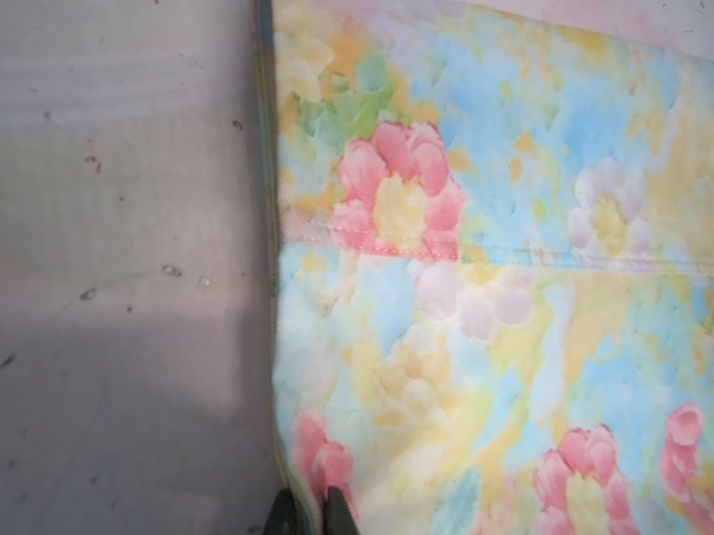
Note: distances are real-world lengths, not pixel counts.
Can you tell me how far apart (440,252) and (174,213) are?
79 mm

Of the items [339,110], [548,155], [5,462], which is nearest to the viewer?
[5,462]

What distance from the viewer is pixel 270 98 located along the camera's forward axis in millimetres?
104

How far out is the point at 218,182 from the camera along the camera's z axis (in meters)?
0.10

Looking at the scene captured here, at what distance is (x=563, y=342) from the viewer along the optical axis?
13.4 cm

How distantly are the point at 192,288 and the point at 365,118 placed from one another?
0.219 ft

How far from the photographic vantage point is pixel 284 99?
3.87 inches

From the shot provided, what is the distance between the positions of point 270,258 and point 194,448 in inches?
2.05

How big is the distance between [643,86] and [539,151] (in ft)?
0.20

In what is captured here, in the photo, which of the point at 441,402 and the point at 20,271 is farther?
the point at 441,402

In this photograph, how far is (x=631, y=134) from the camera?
0.16 m

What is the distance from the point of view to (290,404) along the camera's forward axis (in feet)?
0.29

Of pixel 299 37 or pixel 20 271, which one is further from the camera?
pixel 299 37

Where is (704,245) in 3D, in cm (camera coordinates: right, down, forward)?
(15.0, -0.8, 18.1)

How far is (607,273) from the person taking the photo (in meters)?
0.15

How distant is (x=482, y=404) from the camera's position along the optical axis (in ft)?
0.38

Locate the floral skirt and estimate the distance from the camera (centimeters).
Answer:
[526,337], 12.6 centimeters

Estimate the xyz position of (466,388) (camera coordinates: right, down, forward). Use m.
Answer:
(0.033, 0.035, 0.113)
